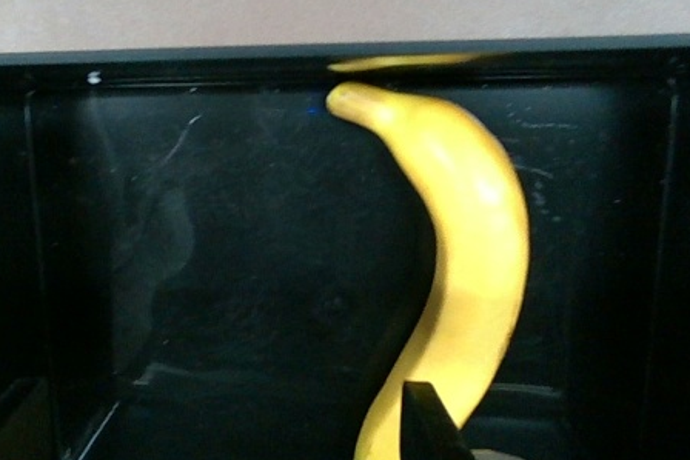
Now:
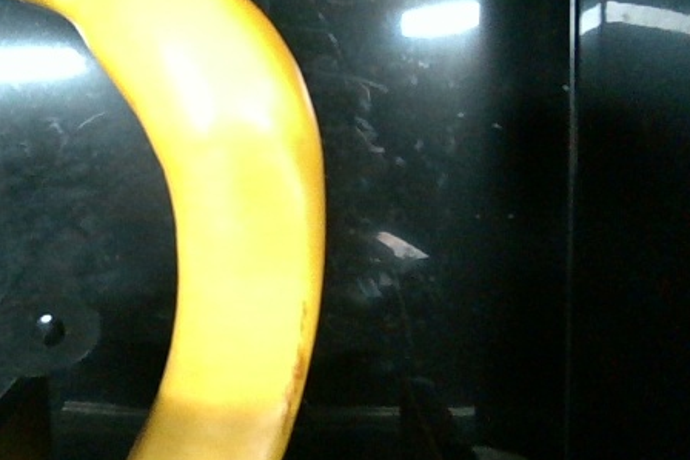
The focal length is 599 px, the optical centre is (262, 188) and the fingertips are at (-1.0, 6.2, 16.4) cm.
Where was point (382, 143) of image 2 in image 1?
[547, 208]
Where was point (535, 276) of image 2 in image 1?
[634, 290]
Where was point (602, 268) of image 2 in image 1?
[677, 288]
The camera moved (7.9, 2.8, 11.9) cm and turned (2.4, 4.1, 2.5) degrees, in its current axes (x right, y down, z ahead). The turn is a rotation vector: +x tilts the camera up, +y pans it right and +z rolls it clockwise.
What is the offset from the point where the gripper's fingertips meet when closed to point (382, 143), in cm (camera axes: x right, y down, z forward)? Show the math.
Match in image 1: (547, 208)
Lens distortion: small
Corrected for the turn = (547, 208) rotated by (-2.4, -4.1, -2.5) degrees = (498, 221)
Disparity in x = 498 - 382 = 116 px
Pixels from centre = 498 - 262 = 236 px
Depth = (focal length × move right - pixels from centre × move ahead) / disparity = (599 × 7.9 - 236 × 11.9) / 116 = (4732.1 - 2808.4) / 116 = 1923.7 / 116 = 16.6 cm
Right of the camera = (x - centre x) × depth / focal length = (382 - 262) × 16.6 / 599 = 3.3 cm
Down from the camera = (y - centre y) × depth / focal length = (143 - 188) × 16.6 / 599 = -1.2 cm
From the fingertips = (right, down, depth) - fingertips = (3.3, -1.2, 16.6) - (-1.0, 6.2, 16.4) = (4.3, -7.4, 0.2) cm
Would the fingertips close on that exact spot? no
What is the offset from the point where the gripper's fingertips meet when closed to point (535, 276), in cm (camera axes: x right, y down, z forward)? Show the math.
Match in image 1: (634, 290)
Lens distortion: too large to triangulate
Depth ≈ 16.3 cm
Right of the camera = (x - centre x) × depth / focal length = (535 - 262) × 16.3 / 599 = 7.4 cm
Down from the camera = (y - centre y) × depth / focal length = (276 - 188) × 16.3 / 599 = 2.4 cm
From the fingertips = (right, down, depth) - fingertips = (7.4, 2.4, 16.3) - (-1.0, 6.2, 16.4) = (8.4, -3.8, -0.1) cm
Would the fingertips close on that exact spot? no
